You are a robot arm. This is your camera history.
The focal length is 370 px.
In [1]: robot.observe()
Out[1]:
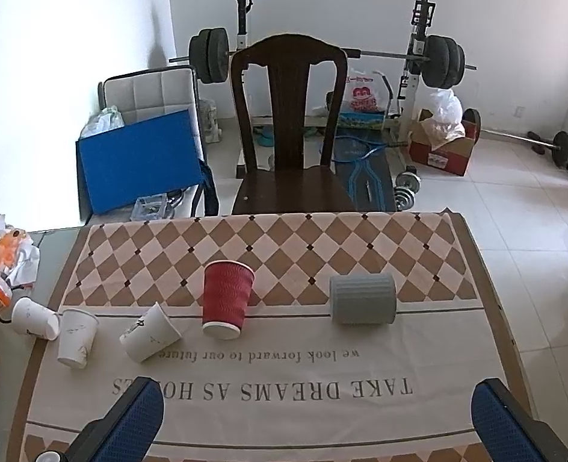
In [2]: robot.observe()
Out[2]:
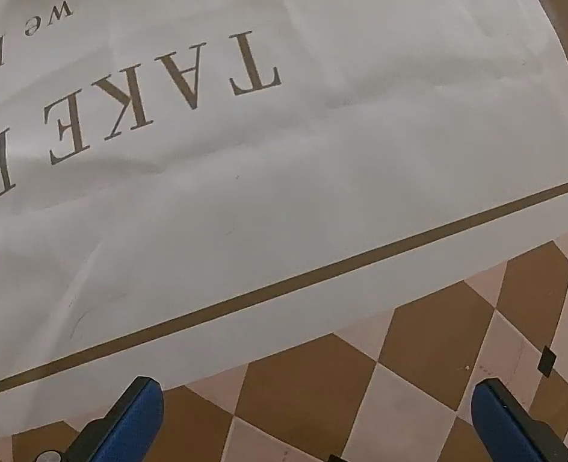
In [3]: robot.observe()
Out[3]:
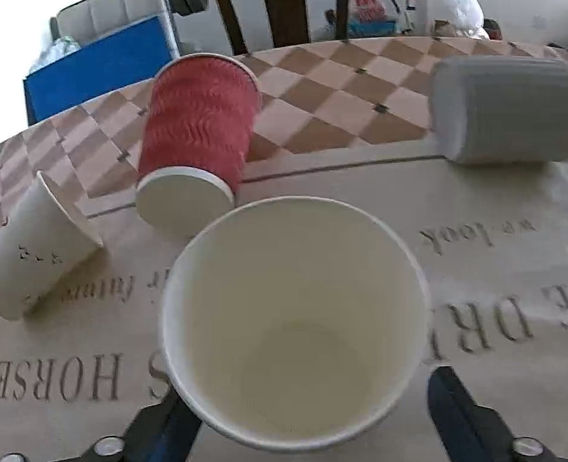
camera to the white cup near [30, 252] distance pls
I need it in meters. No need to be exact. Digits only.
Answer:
0.2
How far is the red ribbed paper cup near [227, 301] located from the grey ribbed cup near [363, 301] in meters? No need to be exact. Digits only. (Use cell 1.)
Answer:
0.2
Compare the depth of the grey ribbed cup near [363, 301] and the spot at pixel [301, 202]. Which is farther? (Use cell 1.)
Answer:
spot at pixel [301, 202]
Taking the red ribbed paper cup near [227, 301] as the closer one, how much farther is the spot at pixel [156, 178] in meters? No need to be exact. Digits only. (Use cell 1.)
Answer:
0.7
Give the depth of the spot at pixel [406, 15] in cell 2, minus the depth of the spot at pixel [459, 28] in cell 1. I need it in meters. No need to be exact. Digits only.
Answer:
-1.9
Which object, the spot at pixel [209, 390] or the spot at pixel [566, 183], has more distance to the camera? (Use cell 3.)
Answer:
spot at pixel [566, 183]
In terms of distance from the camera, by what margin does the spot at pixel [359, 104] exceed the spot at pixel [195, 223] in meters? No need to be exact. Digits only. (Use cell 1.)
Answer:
1.2
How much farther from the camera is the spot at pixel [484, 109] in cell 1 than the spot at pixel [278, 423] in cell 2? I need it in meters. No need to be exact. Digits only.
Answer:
2.3
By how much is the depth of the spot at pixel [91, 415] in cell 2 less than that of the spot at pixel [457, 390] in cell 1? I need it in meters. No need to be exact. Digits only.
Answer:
0.4
